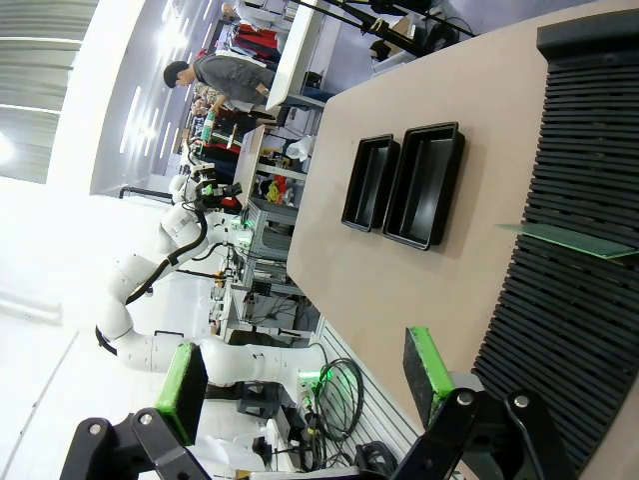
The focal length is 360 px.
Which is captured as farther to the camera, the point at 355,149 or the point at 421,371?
the point at 355,149

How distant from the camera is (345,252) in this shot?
80.0 centimetres

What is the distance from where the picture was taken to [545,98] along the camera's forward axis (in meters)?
0.35

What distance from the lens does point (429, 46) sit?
190.1 centimetres

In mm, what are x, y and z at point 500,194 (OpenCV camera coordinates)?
(225, -66, 410)

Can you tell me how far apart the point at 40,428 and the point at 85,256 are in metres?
1.91

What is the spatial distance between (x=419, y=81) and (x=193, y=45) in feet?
22.55

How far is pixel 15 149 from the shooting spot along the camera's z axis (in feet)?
9.50

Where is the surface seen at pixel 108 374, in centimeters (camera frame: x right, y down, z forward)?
(-213.0, 127.6, 303.6)

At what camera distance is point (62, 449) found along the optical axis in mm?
1989

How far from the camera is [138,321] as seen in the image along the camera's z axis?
2.52 metres

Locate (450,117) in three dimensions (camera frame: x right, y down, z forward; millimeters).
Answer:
(207, -206, 524)

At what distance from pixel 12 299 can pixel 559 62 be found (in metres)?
4.78

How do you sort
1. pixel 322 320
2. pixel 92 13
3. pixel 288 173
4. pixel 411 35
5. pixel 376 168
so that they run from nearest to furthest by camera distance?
pixel 376 168
pixel 322 320
pixel 411 35
pixel 288 173
pixel 92 13

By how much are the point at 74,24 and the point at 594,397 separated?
4737mm

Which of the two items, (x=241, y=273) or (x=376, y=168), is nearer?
(x=376, y=168)

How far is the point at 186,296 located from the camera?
2621 millimetres

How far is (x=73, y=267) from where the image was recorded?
129.93 inches

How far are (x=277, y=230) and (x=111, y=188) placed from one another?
9.076 feet

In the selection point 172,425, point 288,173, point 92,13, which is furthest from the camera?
point 92,13

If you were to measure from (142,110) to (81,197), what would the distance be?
193.3cm

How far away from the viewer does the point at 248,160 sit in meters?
2.57

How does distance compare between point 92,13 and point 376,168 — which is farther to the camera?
point 92,13
